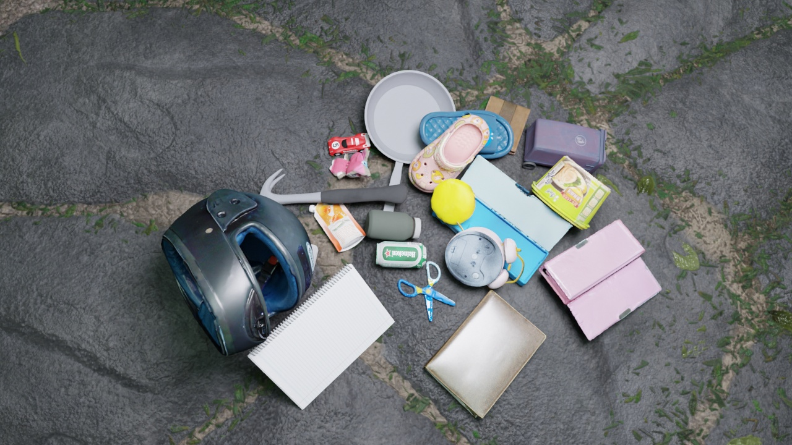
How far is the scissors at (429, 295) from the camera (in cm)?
116.9
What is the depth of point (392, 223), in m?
1.138
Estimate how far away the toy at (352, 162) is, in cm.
121.9
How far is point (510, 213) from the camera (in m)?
1.153
